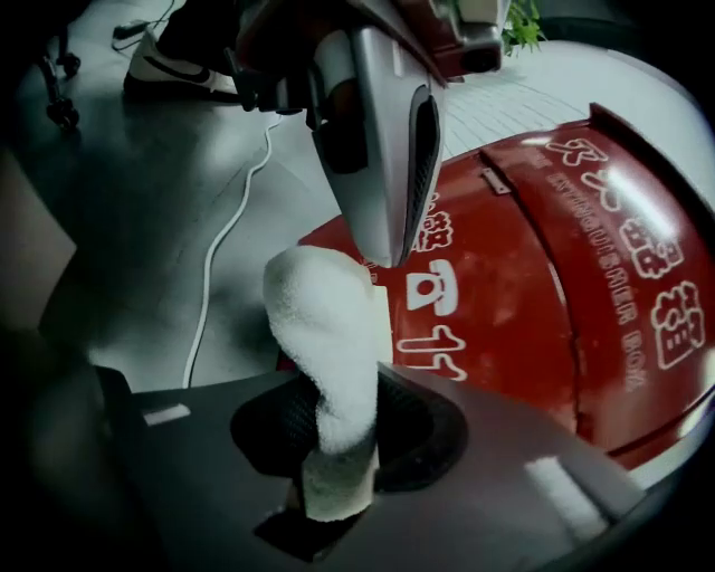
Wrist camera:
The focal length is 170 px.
How far would I have to move to get from pixel 472,308 to pixel 483,211 in a straight line?
A: 6.0cm
B: 9.0cm
C: 4.0cm
B
How far would I have to move to get from pixel 245,154 to pixel 463,298 in a straight line?
A: 44.2cm
B: 26.9cm
A
How far would I have to move to get from pixel 209,288 to pixel 472,287 in a straight line?
A: 18.1cm
B: 6.3cm
C: 10.7cm
D: 30.5cm
D
Where along the depth axis is pixel 472,287, counting from the camera?
A: 10.9cm
B: 6.6cm
A
